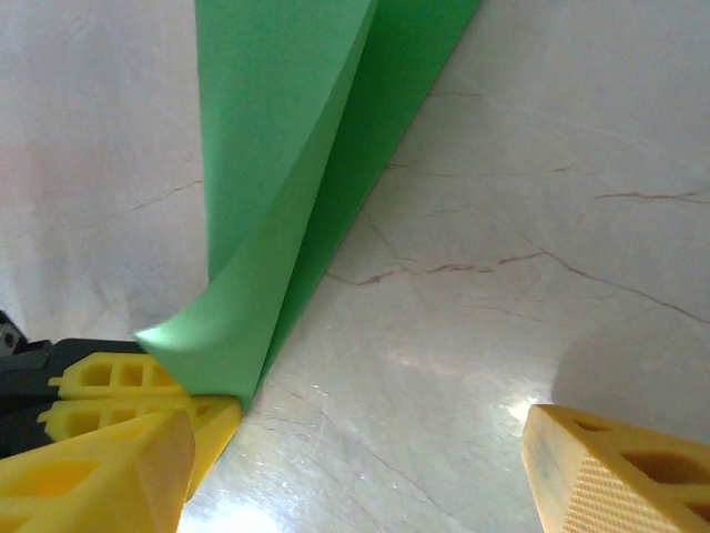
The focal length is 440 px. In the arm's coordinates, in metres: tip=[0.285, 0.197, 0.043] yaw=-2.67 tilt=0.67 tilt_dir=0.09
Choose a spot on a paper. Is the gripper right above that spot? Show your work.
Paper: at (280, 61)
Going straight down, the gripper lands at: (429, 373)
Gap right in the image ≈ -0.046 m
Gap up in the image ≈ 0.084 m
Image right, in the arm's axes = (cos(yaw), sin(yaw)) = (cos(-2.67), sin(-2.67)) = (-0.891, -0.454)
Image up, in the arm's axes = (-sin(yaw), cos(yaw)) = (0.454, -0.891)
Move = gap right · image right + gap up · image up = -0.046 · (-0.891, -0.454) + 0.084 · (0.454, -0.891) = (0.079, -0.054) m
Target = tip + move = (0.285, 0.197) + (0.079, -0.054) = (0.364, 0.143) m
Distance to move = √(0.079² + (-0.054)²) = 0.096 m
Lined up (within 0.02 m)? 0.096 ≥ 0.02, so no
